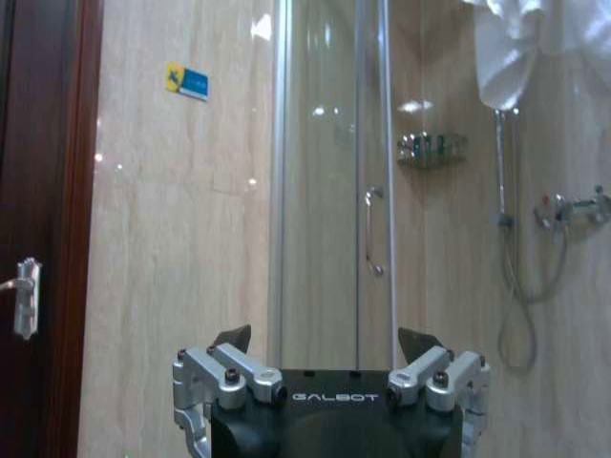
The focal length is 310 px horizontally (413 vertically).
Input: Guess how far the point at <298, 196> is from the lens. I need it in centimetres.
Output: Looks like 100.7 centimetres.
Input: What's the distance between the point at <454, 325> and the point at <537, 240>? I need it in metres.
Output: ~0.401 metres
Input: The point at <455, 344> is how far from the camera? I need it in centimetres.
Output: The camera is 129.2 centimetres from the point at <455, 344>.
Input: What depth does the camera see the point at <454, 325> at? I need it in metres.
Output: About 1.317 metres from the camera.
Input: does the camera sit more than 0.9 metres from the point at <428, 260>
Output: yes
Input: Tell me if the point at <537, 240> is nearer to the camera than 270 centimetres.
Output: yes
